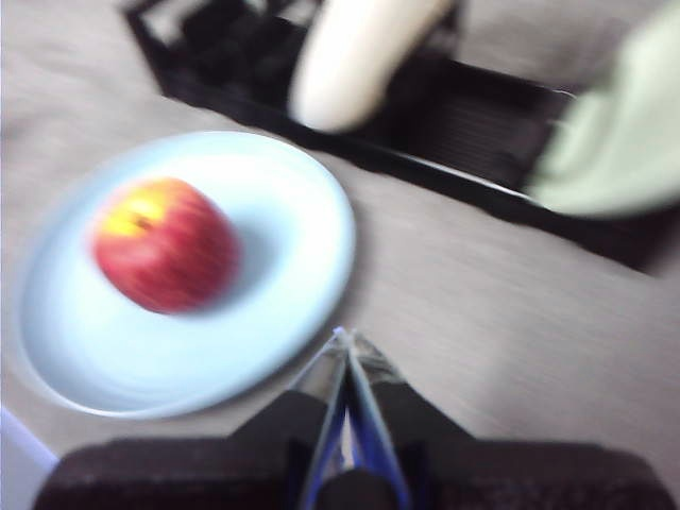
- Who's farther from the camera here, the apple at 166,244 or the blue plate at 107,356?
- The blue plate.
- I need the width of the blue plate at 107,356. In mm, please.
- ~199 millimetres.
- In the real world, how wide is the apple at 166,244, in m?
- ~0.074 metres.
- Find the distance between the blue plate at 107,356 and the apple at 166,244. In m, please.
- ~0.090 metres.
